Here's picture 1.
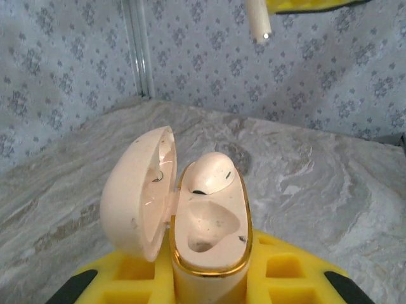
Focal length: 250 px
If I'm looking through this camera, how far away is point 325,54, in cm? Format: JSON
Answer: {"estimate_cm": 56.8}
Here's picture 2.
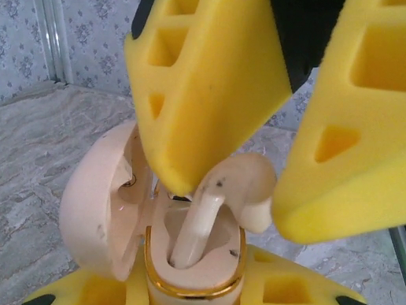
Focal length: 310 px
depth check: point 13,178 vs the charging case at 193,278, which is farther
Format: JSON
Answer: {"estimate": "point 13,178"}
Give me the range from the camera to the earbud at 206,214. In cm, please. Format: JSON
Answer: {"estimate_cm": 6.5}
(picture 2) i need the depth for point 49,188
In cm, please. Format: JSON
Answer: {"estimate_cm": 42.5}
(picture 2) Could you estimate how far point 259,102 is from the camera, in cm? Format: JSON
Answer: {"estimate_cm": 9.1}
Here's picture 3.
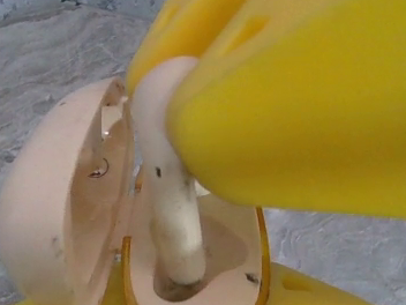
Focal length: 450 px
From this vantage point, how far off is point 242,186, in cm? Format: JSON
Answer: {"estimate_cm": 5.3}
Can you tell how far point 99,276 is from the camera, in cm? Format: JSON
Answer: {"estimate_cm": 6.6}
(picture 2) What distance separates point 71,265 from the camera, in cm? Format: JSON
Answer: {"estimate_cm": 33.5}
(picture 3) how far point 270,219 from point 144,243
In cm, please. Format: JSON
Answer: {"estimate_cm": 32.9}
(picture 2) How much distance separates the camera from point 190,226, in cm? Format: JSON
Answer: {"estimate_cm": 6.5}
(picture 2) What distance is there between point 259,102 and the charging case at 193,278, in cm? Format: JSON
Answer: {"estimate_cm": 5.3}
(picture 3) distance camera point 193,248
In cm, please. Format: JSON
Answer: {"estimate_cm": 6.5}
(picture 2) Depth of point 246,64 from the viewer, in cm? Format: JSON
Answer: {"estimate_cm": 8.0}
